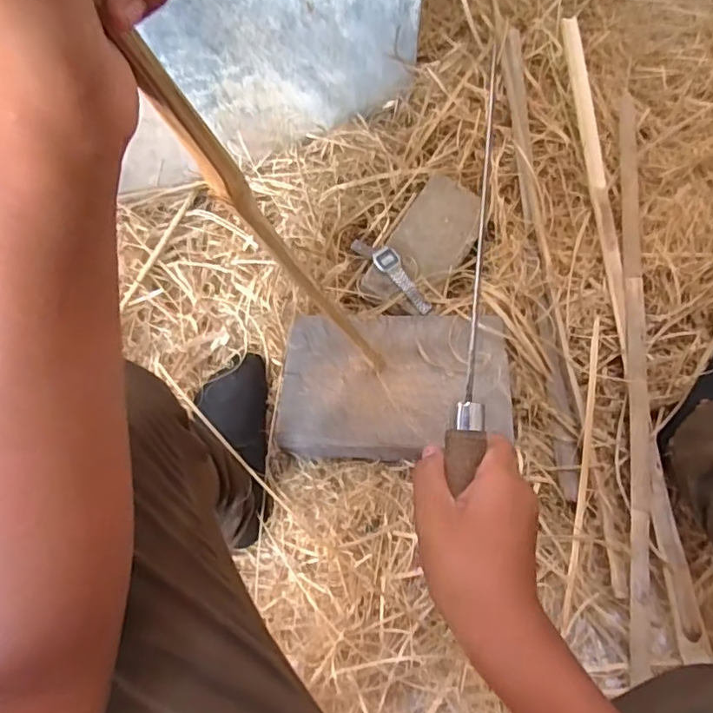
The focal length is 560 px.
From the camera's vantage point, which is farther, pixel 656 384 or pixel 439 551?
pixel 656 384

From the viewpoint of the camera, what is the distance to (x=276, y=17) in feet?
2.238

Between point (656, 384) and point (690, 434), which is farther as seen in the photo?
point (656, 384)

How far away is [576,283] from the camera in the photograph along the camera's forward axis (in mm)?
757

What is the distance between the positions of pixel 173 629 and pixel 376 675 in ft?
1.301

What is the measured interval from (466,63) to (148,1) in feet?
2.460

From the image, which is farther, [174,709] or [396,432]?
[396,432]

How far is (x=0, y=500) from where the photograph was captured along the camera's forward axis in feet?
0.707

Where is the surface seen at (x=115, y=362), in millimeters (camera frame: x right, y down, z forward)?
(-100, 3, 239)

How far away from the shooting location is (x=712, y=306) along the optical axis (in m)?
0.688

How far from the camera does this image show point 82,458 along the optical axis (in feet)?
0.746

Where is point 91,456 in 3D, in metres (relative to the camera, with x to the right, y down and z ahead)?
(-0.106, 0.040, 0.231)

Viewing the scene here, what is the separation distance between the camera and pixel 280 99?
791mm

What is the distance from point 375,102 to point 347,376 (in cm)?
44.2

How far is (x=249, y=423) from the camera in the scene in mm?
732

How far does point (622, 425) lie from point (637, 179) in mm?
352

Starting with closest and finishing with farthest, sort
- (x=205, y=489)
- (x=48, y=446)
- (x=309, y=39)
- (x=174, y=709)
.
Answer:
(x=48, y=446) → (x=174, y=709) → (x=205, y=489) → (x=309, y=39)

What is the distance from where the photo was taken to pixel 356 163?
82.3cm

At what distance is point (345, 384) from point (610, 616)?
42.6 centimetres

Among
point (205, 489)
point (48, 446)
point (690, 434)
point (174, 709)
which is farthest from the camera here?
point (690, 434)

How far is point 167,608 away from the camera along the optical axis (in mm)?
309

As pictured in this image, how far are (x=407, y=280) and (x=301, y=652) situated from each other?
18.82 inches

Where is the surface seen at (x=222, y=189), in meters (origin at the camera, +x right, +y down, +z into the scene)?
(-0.069, -0.086, 0.293)
